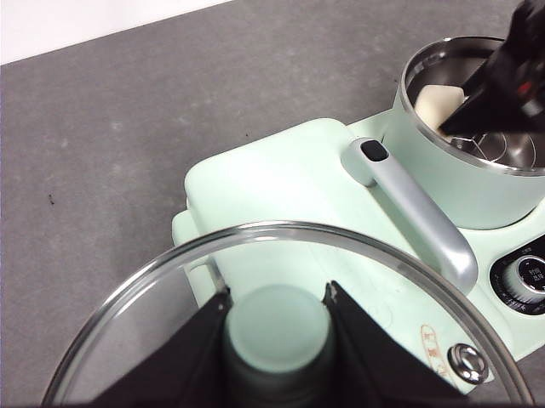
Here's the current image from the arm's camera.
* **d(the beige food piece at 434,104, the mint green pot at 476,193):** 3.3 inches
